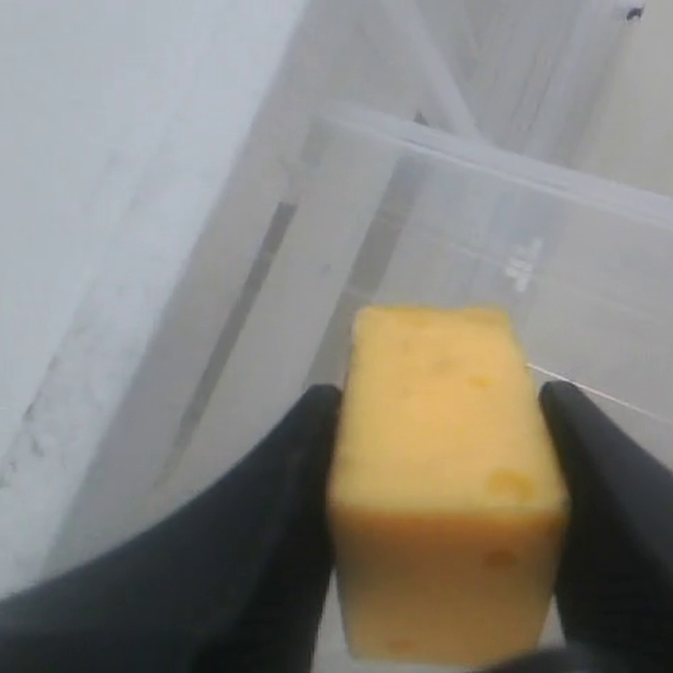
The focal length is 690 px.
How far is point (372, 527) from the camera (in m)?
0.089
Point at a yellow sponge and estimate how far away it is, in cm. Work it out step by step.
Location: (443, 477)
Endpoints: (328, 482), (565, 489)
Span in pixels = √((565 − 328)² + (489 − 482)²) = 237 px
Physical span ≈ 3.2 cm
Depth = focal length × physical span / span in pixels = 690 × 3.2 / 237 = 9.3 cm
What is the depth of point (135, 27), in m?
0.172
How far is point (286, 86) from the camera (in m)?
0.152
